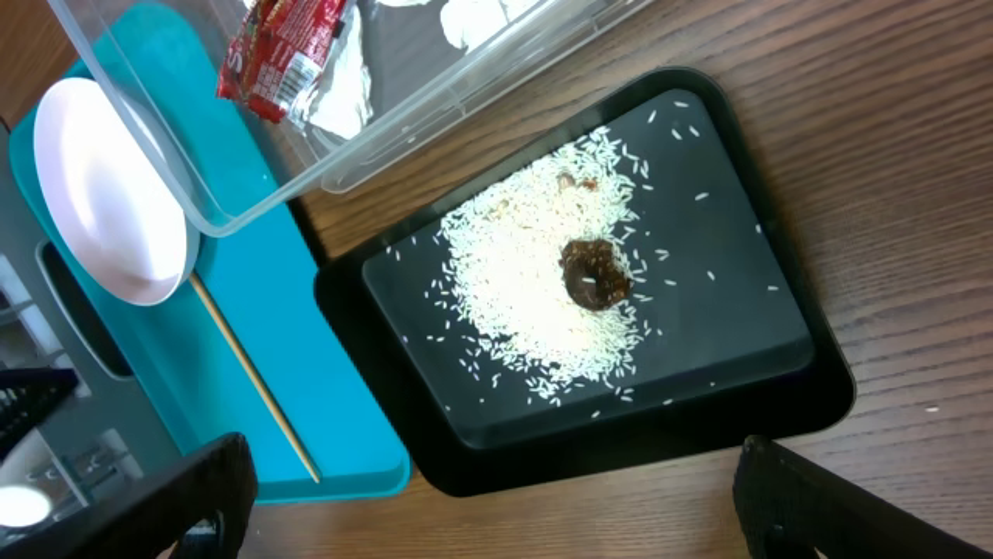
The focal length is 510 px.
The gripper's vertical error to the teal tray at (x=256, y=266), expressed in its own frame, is 9.0 centimeters down.
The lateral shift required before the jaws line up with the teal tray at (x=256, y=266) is 19.3 centimeters left.
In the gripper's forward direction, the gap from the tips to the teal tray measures 30.1 centimeters.
